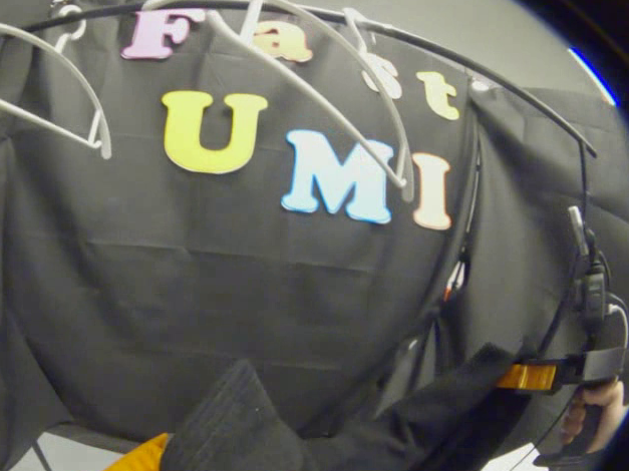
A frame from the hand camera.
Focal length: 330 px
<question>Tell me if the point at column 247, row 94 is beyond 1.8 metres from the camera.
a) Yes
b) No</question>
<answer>b)</answer>
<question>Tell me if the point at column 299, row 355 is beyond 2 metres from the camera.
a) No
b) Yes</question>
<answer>a)</answer>
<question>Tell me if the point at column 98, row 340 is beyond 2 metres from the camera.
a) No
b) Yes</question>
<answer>a)</answer>
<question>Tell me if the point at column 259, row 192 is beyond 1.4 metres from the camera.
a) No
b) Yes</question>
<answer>a)</answer>
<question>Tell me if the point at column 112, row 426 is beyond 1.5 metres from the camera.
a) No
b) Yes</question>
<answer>a)</answer>
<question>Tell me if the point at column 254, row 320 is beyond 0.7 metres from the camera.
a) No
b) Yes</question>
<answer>b)</answer>
